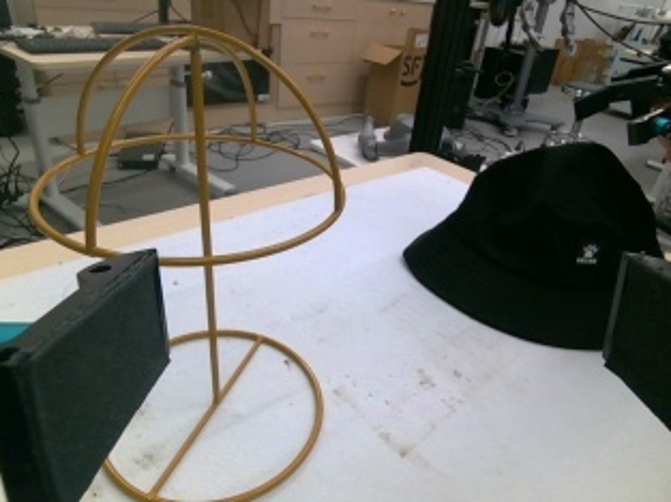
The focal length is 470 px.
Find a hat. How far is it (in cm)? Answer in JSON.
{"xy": [517, 260], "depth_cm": 51.0}
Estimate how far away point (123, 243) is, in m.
0.527
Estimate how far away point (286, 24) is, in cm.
288.2
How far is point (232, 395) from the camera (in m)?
0.356
